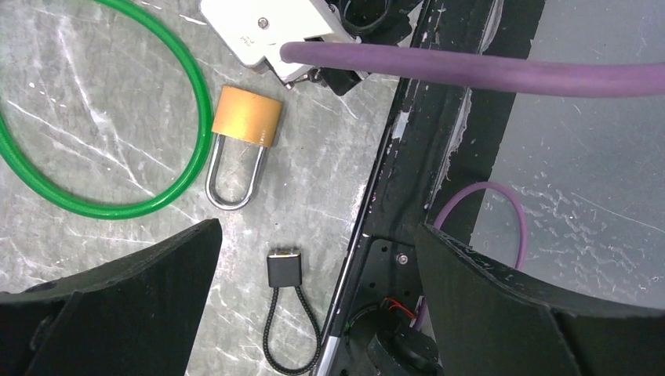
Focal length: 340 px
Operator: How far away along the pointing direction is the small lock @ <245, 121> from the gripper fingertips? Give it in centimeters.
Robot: 16.4 centimeters
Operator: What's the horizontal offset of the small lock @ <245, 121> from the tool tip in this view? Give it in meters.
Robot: 0.075 meters left
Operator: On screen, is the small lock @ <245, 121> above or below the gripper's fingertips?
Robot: above
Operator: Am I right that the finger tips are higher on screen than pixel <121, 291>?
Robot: yes
